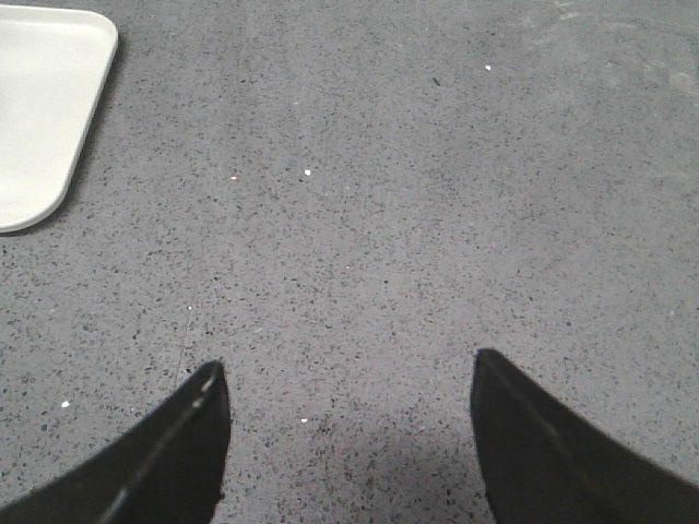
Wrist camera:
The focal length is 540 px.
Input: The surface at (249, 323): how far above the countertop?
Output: Around 0.0 cm.
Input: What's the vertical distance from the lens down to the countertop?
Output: Around 29.8 cm.
